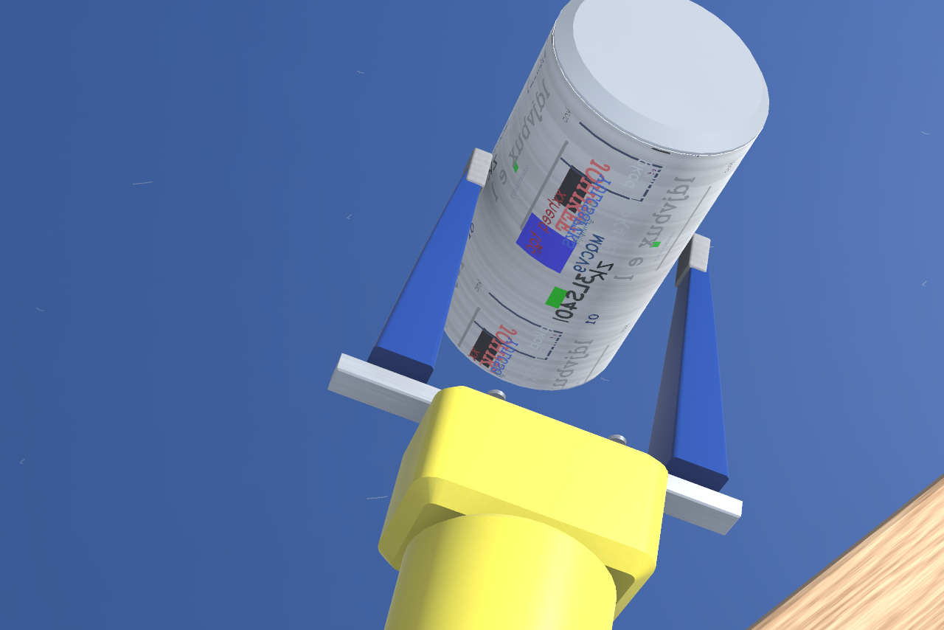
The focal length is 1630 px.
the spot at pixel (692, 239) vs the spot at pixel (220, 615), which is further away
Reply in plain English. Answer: The spot at pixel (220, 615) is the farther one.
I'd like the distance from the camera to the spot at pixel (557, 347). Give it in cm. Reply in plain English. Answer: About 50.9 centimetres from the camera.
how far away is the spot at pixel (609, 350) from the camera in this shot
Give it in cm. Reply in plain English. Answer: I'd estimate 52.3 centimetres.
